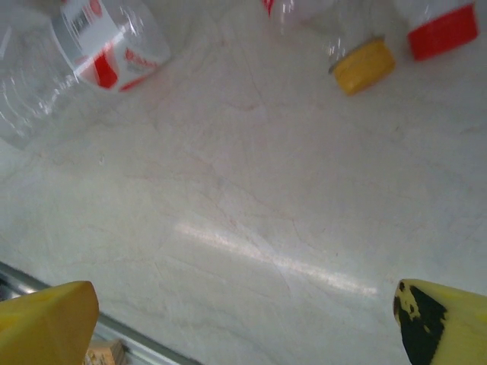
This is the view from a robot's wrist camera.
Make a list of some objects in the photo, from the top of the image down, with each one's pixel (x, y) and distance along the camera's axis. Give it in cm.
1. bottle with red cap: [437, 27], 15.2 cm
2. clear plastic bottle: [94, 50], 19.9 cm
3. clear plastic bottle: [358, 58], 15.4 cm

